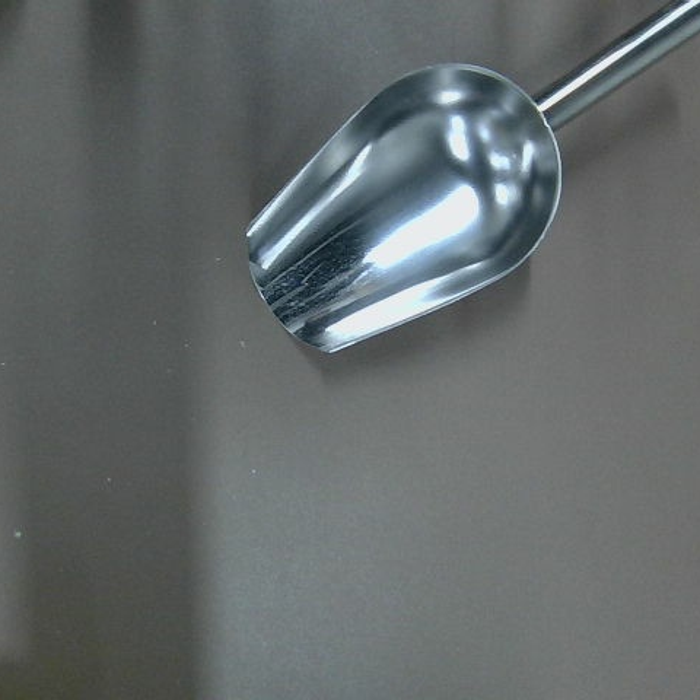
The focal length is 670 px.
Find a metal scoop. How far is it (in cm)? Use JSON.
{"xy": [428, 197], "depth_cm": 31.0}
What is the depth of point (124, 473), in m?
0.33
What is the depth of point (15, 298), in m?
0.32
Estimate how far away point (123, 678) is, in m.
0.33
